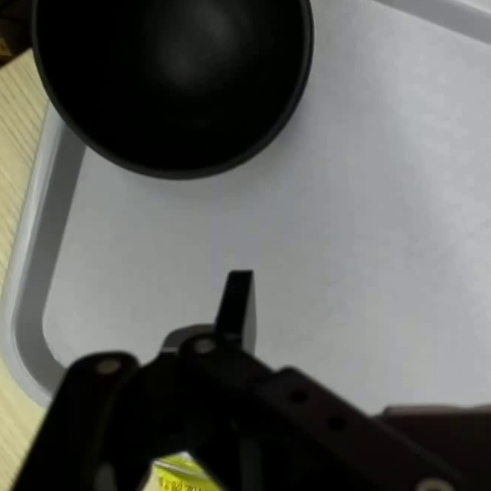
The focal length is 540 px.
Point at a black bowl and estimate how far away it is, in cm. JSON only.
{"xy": [175, 70], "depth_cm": 28.6}
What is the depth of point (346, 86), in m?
0.297
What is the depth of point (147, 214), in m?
0.317
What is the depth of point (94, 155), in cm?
30.9
